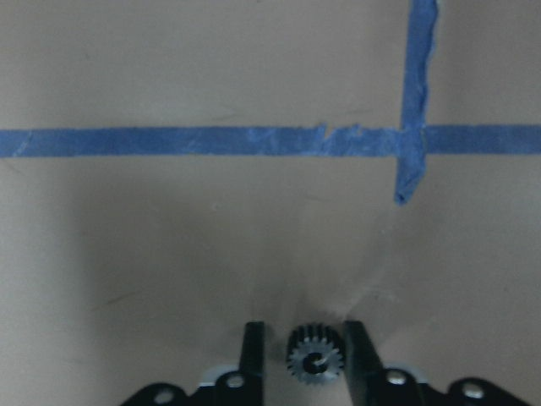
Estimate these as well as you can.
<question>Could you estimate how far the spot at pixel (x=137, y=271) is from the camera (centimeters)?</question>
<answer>Looks like 15.3 centimeters.</answer>
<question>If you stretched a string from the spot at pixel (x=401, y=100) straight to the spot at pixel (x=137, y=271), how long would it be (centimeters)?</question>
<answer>I'd say 11.6 centimeters.</answer>
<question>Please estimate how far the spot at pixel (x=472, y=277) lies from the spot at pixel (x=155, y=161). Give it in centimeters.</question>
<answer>Close to 12.5 centimeters.</answer>
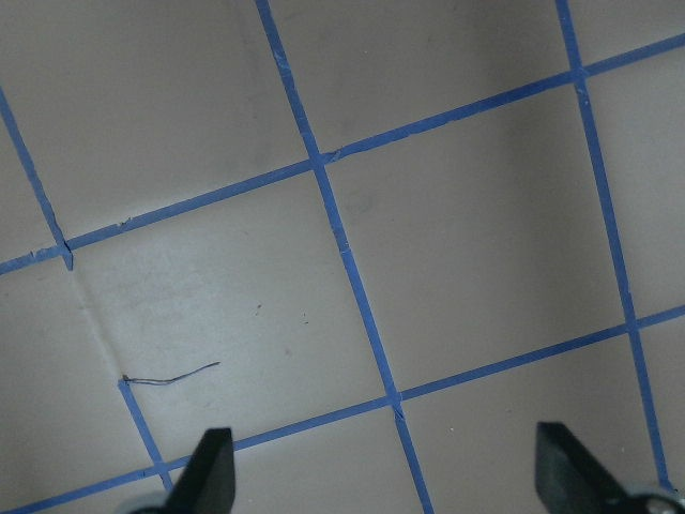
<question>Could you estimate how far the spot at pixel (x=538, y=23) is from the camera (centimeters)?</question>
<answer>Looks like 42.0 centimeters.</answer>
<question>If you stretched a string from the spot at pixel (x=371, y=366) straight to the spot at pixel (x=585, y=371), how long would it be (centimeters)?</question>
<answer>I'd say 20.9 centimeters.</answer>
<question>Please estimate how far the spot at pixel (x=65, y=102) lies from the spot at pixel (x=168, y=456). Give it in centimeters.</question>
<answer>Close to 34.9 centimeters.</answer>
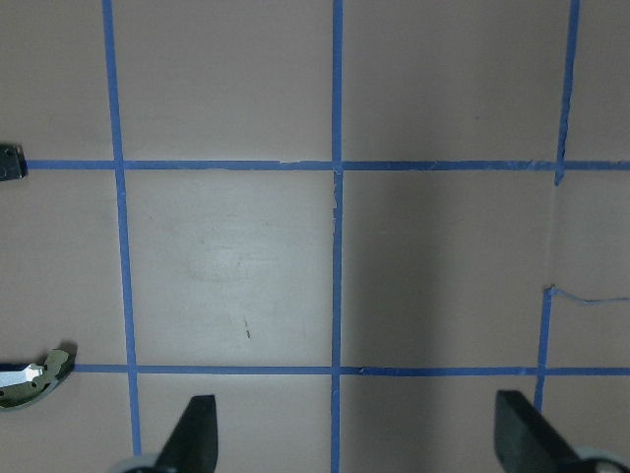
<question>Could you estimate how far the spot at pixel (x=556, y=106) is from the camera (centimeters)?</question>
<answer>Looks like 48.7 centimeters.</answer>
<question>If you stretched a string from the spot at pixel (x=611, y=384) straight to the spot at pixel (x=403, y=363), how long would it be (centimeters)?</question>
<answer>I'd say 25.0 centimeters.</answer>
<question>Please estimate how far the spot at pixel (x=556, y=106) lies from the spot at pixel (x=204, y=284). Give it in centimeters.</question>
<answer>Close to 43.2 centimeters.</answer>
